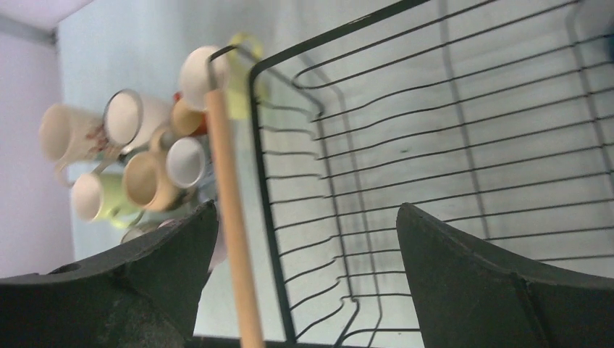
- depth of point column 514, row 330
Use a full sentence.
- The depth of point column 514, row 330 is 0.065 m.
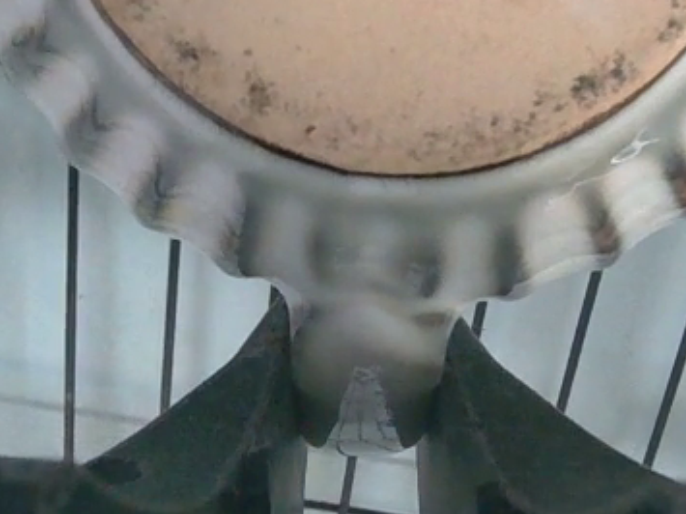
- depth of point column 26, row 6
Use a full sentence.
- The depth of point column 26, row 6 is 0.100 m.
